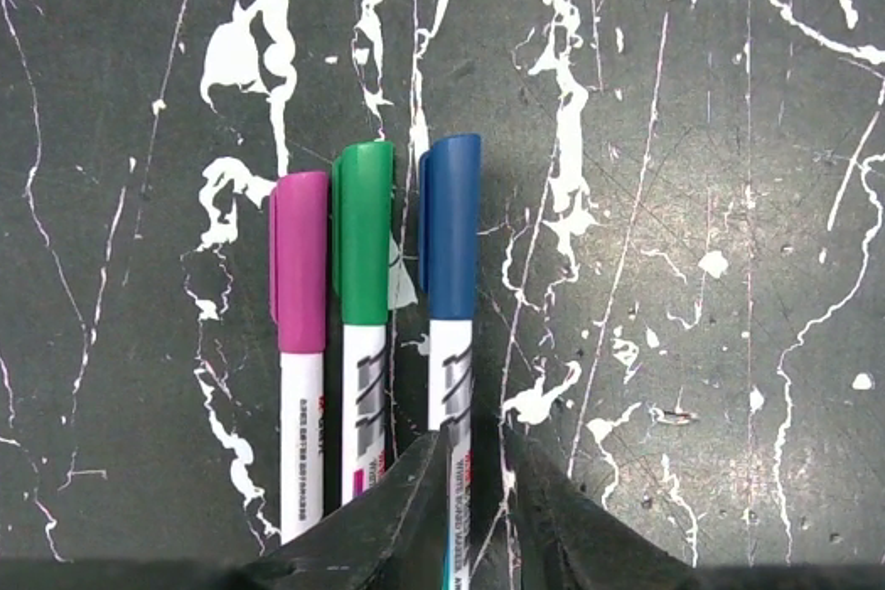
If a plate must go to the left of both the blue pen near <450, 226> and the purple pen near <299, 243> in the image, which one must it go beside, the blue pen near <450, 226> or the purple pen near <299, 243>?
The purple pen.
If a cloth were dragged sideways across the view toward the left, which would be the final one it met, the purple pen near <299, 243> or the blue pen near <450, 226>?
The purple pen.
